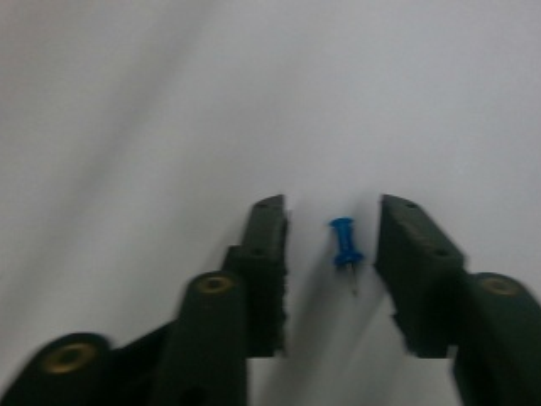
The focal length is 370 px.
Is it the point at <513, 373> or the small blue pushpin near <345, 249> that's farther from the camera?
the small blue pushpin near <345, 249>
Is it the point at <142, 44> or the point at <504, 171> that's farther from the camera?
the point at <142, 44>
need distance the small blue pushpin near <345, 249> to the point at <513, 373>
6.1 cm
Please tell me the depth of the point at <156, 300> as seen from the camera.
11.6 cm
